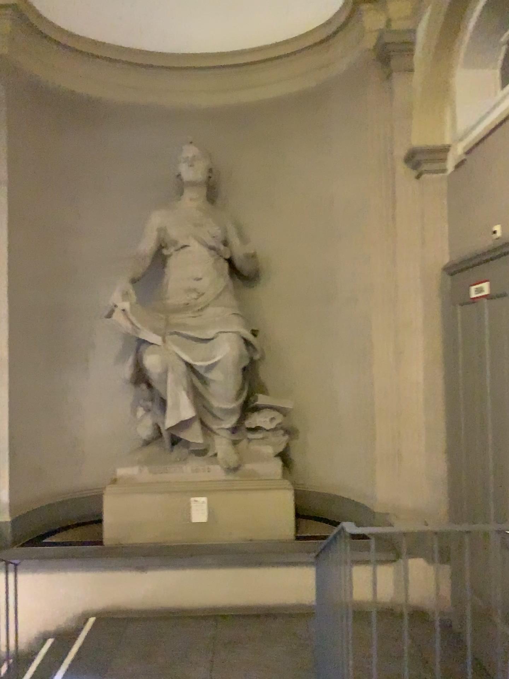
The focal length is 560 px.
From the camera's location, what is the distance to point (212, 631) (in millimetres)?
4281

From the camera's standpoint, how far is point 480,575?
11.6ft

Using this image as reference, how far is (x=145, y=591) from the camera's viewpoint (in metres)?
4.52

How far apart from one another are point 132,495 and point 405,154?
3669 millimetres

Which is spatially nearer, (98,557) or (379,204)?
(98,557)

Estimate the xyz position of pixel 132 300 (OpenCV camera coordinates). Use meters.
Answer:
(-1.04, -0.28, 4.86)

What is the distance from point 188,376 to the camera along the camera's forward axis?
475 centimetres

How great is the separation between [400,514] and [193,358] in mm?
2215

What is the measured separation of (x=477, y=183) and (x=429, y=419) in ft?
6.12

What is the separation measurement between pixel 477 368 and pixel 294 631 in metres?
2.39

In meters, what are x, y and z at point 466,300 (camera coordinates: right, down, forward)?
(1.46, -0.22, 3.85)

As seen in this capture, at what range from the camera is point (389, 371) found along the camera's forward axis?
4820 millimetres

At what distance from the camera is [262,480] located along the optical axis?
4852 millimetres

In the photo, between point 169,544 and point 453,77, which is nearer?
point 453,77

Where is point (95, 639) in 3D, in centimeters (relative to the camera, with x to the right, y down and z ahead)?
(-116, 226, 416)

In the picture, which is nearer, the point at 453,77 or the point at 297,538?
the point at 453,77

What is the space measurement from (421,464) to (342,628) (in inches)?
107

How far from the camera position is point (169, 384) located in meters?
4.73

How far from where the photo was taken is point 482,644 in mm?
3686

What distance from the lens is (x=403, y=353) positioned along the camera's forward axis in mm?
4758

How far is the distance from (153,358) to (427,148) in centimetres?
281
